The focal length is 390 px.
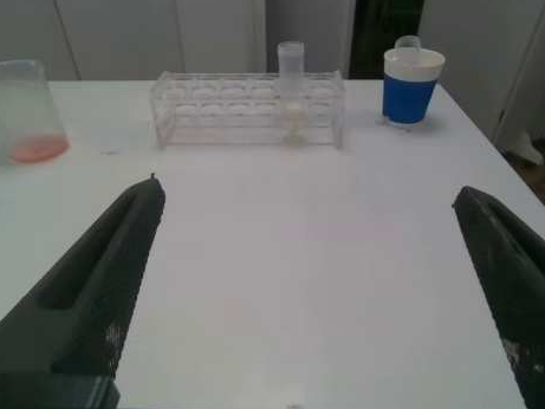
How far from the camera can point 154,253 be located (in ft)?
1.152

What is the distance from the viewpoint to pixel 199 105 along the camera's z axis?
0.514 meters

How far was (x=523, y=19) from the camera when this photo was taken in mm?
1353

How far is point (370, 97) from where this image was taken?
62.1 centimetres

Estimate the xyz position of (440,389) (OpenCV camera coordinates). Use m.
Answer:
(0.111, 0.122, 0.248)

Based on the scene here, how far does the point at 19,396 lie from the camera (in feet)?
0.196

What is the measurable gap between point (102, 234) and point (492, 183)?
0.439 m

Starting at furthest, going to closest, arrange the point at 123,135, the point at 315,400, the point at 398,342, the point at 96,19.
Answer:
1. the point at 96,19
2. the point at 123,135
3. the point at 398,342
4. the point at 315,400

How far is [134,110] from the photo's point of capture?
0.598m

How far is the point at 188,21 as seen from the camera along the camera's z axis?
128.2 cm

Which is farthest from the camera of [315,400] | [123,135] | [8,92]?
[123,135]

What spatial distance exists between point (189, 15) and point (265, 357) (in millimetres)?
1258

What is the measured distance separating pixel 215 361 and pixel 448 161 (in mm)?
361

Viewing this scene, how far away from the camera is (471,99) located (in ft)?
5.133

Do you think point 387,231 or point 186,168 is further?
point 186,168

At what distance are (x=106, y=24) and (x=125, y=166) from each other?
109.2 cm

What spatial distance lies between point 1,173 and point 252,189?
0.307 meters

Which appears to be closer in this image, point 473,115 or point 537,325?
point 537,325

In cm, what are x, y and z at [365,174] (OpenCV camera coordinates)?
(10.9, -3.5, 44.5)

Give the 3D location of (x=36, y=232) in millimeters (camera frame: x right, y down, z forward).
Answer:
(-232, 27, 378)

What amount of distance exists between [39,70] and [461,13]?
1444mm

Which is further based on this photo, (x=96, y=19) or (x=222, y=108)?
(x=96, y=19)

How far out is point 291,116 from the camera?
480 mm
